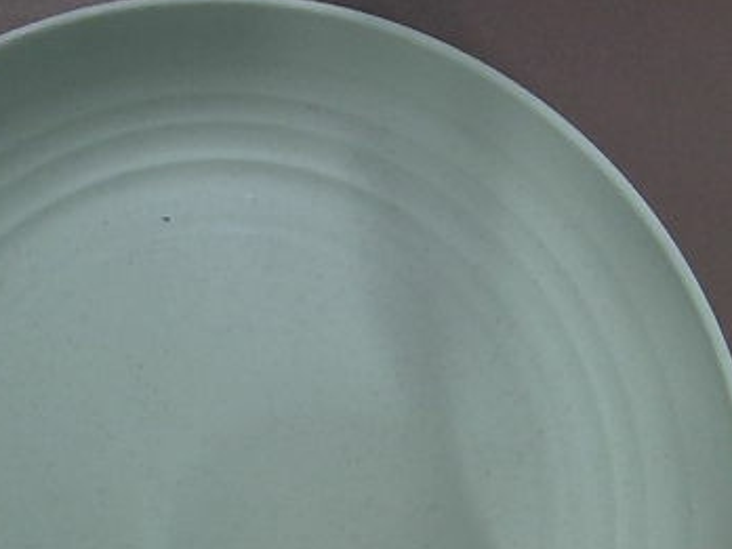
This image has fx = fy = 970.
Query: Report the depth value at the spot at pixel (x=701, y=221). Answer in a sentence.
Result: The z-distance from the camera to the spot at pixel (x=701, y=221) is 25.0 centimeters.
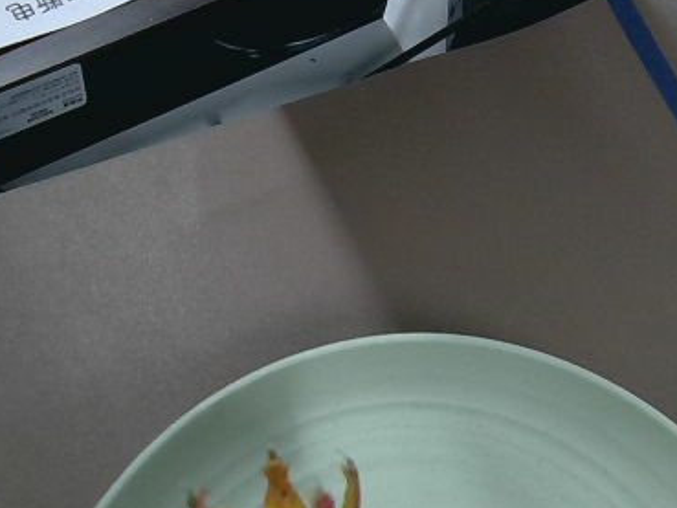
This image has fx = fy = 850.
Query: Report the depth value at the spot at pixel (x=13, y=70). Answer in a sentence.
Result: The z-distance from the camera to the spot at pixel (x=13, y=70) is 35.0 centimeters.
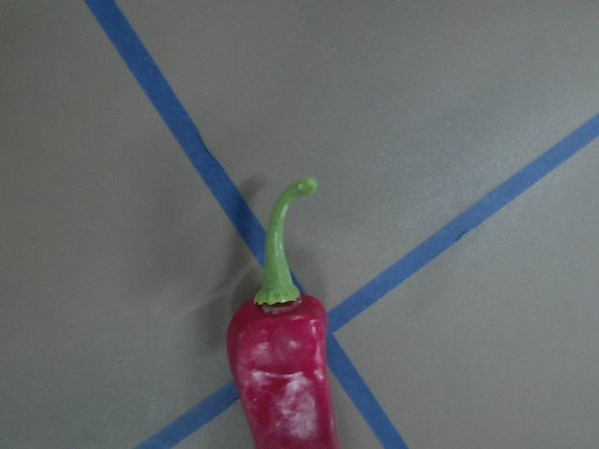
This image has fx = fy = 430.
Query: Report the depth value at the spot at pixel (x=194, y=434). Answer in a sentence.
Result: The z-distance from the camera to the spot at pixel (x=194, y=434) is 19.2 centimeters.
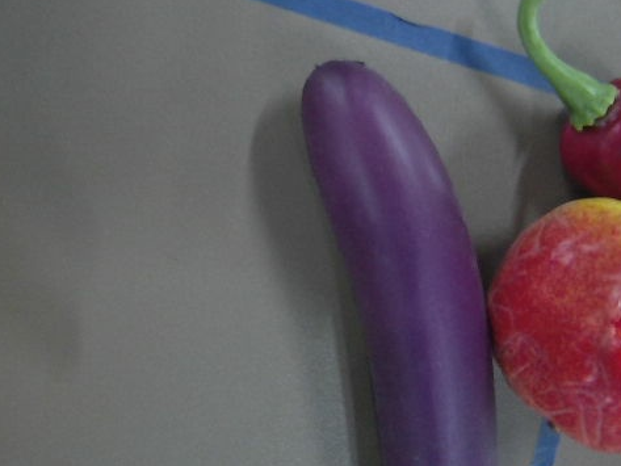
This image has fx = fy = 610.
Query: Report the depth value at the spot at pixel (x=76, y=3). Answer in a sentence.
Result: The z-distance from the camera to the spot at pixel (x=76, y=3) is 18.7 centimeters.
